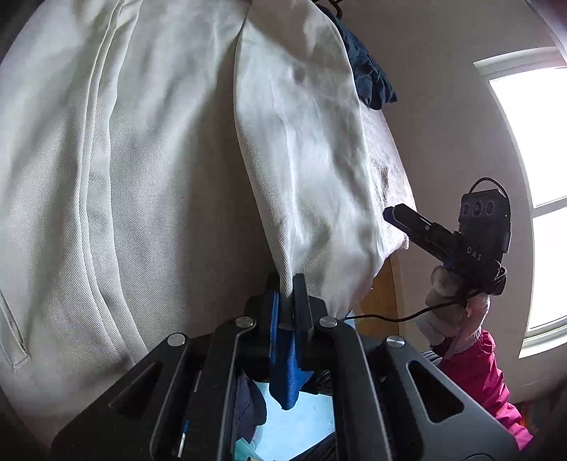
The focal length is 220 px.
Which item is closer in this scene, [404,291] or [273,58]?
[273,58]

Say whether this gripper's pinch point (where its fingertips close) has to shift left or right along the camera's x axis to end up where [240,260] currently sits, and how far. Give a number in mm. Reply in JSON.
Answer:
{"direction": "left", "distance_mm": 28}

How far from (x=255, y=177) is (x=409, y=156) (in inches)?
46.83

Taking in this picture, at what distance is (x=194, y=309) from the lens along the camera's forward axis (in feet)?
0.36

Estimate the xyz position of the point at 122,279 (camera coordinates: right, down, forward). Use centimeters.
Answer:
(-8.4, 2.8, 8.9)

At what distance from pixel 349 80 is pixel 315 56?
0.189 ft

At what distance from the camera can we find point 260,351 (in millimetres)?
67

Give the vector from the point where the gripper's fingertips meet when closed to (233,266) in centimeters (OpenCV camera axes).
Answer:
(-3.2, -0.8, 0.3)

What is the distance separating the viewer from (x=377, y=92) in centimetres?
44.1

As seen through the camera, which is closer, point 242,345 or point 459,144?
point 242,345

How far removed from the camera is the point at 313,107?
22.4 cm

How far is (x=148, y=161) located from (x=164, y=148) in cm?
1.4

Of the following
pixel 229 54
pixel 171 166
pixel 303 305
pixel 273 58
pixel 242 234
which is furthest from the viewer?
pixel 273 58

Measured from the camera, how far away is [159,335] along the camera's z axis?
0.09 metres

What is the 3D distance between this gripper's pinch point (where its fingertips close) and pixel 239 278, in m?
0.03

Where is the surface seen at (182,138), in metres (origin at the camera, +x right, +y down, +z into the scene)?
(-0.067, -0.057, 0.126)

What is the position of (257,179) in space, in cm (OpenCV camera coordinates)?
(-1.6, -2.8, 13.5)

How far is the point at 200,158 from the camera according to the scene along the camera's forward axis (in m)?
0.14

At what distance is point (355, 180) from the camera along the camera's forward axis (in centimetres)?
22.1

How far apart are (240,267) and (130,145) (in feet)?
0.34

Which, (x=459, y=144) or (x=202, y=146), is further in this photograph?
(x=459, y=144)

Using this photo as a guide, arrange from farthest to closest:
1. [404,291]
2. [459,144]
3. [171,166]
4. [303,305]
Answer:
[404,291]
[459,144]
[171,166]
[303,305]

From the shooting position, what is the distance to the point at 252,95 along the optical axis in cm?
16.9

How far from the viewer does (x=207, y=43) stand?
144mm

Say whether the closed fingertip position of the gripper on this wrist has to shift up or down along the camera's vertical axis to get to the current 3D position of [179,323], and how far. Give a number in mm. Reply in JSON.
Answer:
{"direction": "down", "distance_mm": 20}

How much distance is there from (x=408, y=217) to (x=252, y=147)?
0.17m
